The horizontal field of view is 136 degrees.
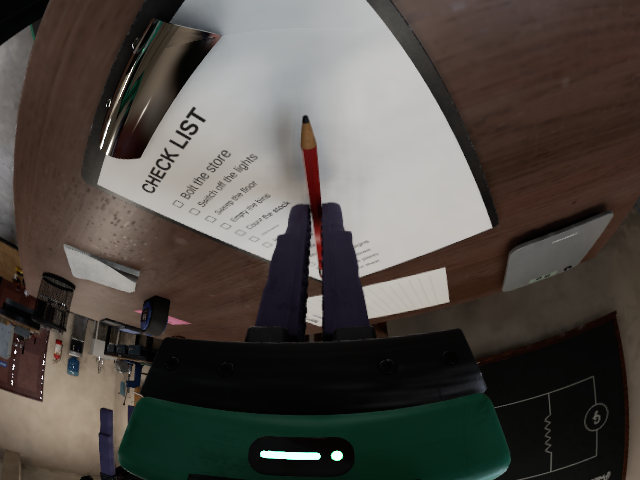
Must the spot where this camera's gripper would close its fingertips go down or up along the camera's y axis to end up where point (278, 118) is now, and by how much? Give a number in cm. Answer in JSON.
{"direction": "up", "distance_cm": 5.0}

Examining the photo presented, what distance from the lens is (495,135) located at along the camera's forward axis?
145mm

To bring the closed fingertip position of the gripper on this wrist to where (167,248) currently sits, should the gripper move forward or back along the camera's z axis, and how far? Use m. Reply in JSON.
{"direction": "forward", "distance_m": 0.095}

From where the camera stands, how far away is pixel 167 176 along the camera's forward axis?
0.538 feet

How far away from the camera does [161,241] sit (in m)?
0.249

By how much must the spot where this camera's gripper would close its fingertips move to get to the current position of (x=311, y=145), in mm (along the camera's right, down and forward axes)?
(-2, -27, -52)

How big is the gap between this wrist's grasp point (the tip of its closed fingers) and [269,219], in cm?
6.3

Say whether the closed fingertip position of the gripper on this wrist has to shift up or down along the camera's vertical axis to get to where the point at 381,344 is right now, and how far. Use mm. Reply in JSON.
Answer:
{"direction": "down", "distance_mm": 40}

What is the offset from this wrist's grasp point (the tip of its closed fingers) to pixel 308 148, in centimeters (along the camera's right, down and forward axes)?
(-0.3, -2.6, -5.1)

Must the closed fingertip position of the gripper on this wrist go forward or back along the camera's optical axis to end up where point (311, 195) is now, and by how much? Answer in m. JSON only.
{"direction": "back", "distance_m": 0.020}

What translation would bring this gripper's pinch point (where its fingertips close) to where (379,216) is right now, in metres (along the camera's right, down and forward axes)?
(0.051, -0.004, 0.051)

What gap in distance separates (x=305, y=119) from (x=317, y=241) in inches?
3.97

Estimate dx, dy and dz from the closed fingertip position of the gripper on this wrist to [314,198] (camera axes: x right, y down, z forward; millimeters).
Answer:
(-1, -8, -19)

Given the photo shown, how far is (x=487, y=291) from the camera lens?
18.21 inches

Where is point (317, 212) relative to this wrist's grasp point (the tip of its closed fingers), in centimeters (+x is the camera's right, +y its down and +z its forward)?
(0.1, -0.1, -0.7)

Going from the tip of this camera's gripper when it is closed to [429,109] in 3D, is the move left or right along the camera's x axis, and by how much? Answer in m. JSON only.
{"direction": "right", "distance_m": 0.062}

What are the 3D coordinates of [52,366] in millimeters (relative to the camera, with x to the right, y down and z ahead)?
(-5187, 2453, 2966)

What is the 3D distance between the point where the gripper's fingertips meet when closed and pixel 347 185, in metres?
0.035
